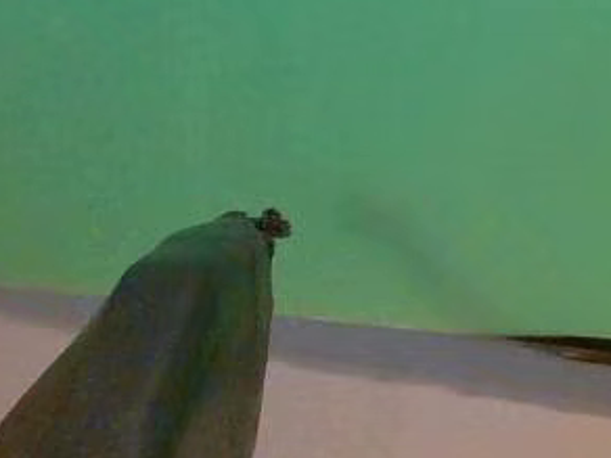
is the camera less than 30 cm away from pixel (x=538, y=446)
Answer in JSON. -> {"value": false}
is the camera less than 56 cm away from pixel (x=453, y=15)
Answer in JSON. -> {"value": true}
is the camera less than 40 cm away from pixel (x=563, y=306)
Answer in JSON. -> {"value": true}
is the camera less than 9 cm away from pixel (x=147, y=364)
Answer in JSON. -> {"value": true}
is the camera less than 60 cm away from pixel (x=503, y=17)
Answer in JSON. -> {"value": true}
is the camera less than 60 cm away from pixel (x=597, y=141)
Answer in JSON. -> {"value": true}
